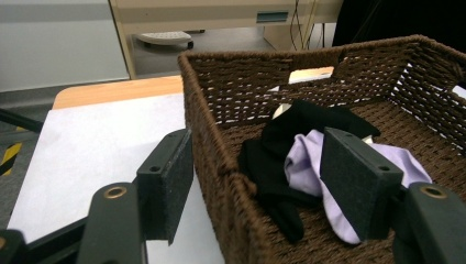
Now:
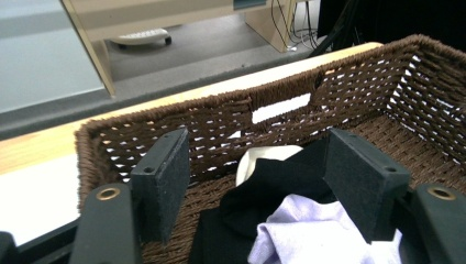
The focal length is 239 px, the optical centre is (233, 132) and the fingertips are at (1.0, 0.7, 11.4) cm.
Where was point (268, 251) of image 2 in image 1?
[301, 155]
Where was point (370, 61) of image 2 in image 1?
[381, 49]
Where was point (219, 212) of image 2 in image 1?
[259, 140]
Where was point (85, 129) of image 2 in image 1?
[184, 55]
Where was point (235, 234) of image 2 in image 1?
[271, 157]
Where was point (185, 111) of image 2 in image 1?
[247, 59]
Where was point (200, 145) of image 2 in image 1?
[249, 91]
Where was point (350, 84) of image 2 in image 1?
[364, 65]
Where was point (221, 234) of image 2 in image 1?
[261, 155]
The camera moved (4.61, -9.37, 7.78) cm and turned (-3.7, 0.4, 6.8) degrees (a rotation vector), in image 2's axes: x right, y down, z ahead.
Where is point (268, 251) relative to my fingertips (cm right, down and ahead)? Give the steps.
Match in image 1: (301, 155)
Lens distortion: small
With the camera's turn undone = (301, 155) rotated by (3.7, -0.4, -6.8) degrees = (300, 131)
Disparity in y = 131 - 251 = -120 px
Pixels from centre = 131 - 132 = -1 px
Depth = (focal length × move down - pixels from centre × move ahead) / disparity = (239 × (-9.37) - (-1) × 7.78) / (-120) = (-2239.43 - (-7.78)) / (-120) = -2231.65 / (-120) = 18.6 cm
Right of the camera = (x - centre x) × depth / focal length = (268 - 233) × 18.6 / 239 = 2.7 cm
Down from the camera = (y - centre y) × depth / focal length = (251 - 132) × 18.6 / 239 = 9.3 cm
Offset = (right, down, depth) - fingertips = (2.7, 9.3, 18.6) - (1.0, 0.7, 11.4) = (1.7, 8.6, 7.2) cm
Would the fingertips close on that exact spot? no
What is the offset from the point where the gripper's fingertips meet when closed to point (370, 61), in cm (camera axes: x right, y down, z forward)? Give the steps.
Match in image 1: (381, 49)
Lens distortion: small
With the camera's turn undone = (381, 49) rotated by (3.7, -0.4, -6.8) degrees = (371, 14)
Disparity in y = 14 - 61 = -47 px
Pixels from centre = 14 - 132 = -118 px
Depth = (focal length × move down - pixels from centre × move ahead) / disparity = (239 × (-9.37) - (-118) × 7.78) / (-47) = (-2239.43 - (-918.04)) / (-47) = -1321.39 / (-47) = 28.1 cm
Right of the camera ≈ 16.3 cm
Down from the camera ≈ -8.4 cm
Offset = (right, down, depth) - fingertips = (16.3, -8.4, 28.1) - (1.0, 0.7, 11.4) = (15.3, -9.1, 16.7) cm
Would the fingertips close on that exact spot? no
